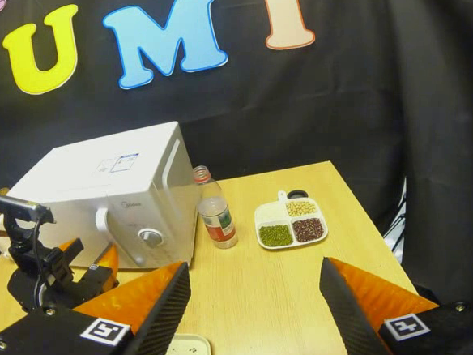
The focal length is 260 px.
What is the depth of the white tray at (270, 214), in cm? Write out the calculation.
Real span ~ 15.6 cm
Edges: (255, 224), (321, 213)
Span in the image = sqrt((321 - 255)**2 + (224 - 213)**2) = 67 px
Distance = focal length * real span / span in the image = 260 * 15.6 / 67 = 60.5 cm
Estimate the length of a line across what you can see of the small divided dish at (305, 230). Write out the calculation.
Real span ~ 15.6 cm
Edges: (255, 224), (321, 212)
Span in the image = sqrt((321 - 255)**2 + (224 - 212)**2) = 67 px
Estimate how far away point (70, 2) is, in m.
0.549
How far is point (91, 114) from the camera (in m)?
0.729
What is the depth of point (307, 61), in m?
0.757
